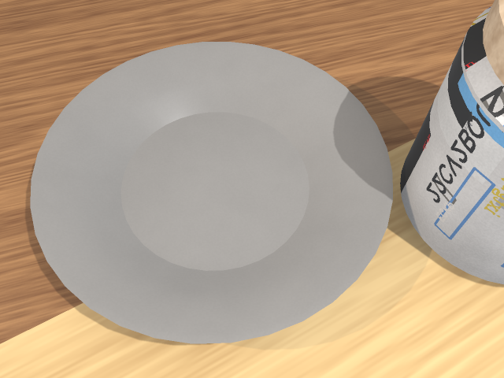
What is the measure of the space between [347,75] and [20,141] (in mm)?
167

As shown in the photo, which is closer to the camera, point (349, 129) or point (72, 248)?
point (72, 248)

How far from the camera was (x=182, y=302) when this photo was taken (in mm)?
177

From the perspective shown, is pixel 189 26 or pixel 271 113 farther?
pixel 189 26

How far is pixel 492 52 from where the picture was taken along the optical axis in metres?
0.14

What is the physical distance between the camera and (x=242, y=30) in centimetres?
27.6

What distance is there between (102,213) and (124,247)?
1.8 centimetres

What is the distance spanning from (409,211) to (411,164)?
2.0 centimetres

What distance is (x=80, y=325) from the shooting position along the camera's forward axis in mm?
185

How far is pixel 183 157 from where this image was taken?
22.3cm

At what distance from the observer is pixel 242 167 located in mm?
220

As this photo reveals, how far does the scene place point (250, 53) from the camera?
23.9cm

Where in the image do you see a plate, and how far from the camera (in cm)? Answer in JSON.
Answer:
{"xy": [211, 192], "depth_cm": 21.3}

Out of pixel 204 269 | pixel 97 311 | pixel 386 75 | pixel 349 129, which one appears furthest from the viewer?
pixel 386 75

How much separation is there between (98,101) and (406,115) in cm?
14.9

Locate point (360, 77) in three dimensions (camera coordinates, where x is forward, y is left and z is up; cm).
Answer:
(25.7, -5.7, 5.9)

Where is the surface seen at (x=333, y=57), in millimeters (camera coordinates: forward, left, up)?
(265, -44, 71)

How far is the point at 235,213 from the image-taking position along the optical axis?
0.680 feet
